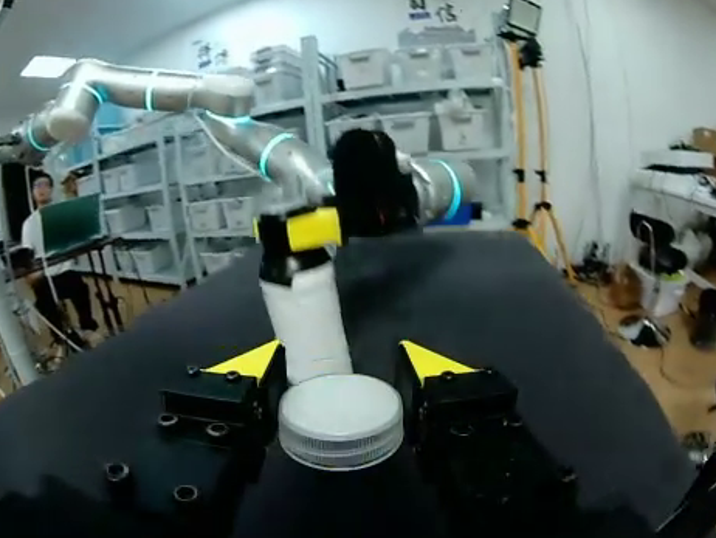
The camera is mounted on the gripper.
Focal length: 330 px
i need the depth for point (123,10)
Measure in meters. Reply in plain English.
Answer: The camera is separated from point (123,10) by 1.58 m.
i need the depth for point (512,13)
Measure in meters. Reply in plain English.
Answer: The camera is separated from point (512,13) by 1.10 m.
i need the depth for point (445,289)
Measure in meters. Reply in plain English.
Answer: The camera is separated from point (445,289) by 0.51 m.
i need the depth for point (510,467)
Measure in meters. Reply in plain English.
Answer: The camera is separated from point (510,467) by 0.06 m.
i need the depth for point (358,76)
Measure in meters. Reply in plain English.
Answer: The camera is separated from point (358,76) by 1.61 m.
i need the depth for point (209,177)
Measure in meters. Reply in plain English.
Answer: The camera is separated from point (209,177) by 2.04 m.
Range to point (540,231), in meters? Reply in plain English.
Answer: In camera coordinates, point (540,231) has a depth of 1.94 m.
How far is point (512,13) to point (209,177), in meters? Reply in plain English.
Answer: Straight-line distance, point (512,13) to point (209,177): 2.13 m.
